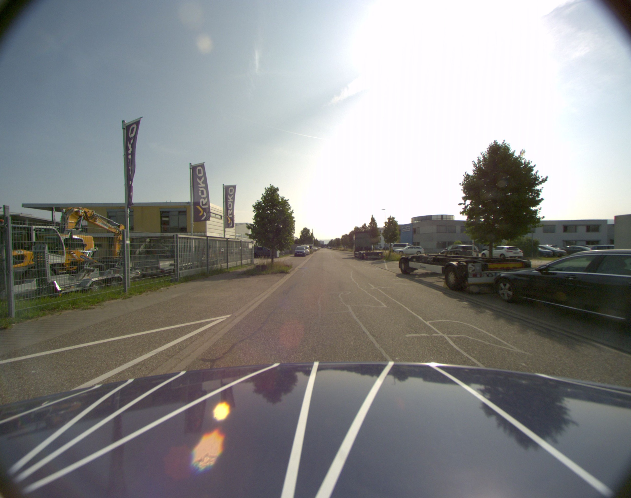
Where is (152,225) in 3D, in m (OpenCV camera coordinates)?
(-22.79, -3.65, 30.71)

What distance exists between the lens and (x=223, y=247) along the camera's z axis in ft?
47.6

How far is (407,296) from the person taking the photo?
791cm

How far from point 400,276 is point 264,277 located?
7.92 meters

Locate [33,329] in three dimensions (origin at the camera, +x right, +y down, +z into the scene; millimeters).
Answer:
(-5757, 1577, 4506)

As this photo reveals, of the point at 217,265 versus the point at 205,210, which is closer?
the point at 205,210

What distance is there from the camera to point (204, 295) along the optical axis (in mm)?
7757

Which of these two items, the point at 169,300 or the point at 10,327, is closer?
the point at 10,327

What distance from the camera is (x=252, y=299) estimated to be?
7304 millimetres

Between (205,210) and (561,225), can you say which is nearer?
(205,210)

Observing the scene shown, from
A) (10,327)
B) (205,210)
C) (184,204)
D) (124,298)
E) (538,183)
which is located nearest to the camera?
(10,327)

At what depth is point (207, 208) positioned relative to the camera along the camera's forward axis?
1180 centimetres

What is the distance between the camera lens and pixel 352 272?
14966 mm

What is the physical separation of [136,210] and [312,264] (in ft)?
89.0

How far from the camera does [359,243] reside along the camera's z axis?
32.6 metres

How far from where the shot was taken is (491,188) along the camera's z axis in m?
9.57

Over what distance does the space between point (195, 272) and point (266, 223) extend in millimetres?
5025

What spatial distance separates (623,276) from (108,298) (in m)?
12.0

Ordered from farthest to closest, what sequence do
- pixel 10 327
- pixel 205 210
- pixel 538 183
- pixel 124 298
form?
pixel 205 210
pixel 538 183
pixel 124 298
pixel 10 327

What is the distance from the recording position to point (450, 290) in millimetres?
8063

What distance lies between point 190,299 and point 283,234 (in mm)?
7829

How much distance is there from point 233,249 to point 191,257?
5136mm

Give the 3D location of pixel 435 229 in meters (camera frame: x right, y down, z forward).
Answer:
(24.61, -4.57, 45.97)
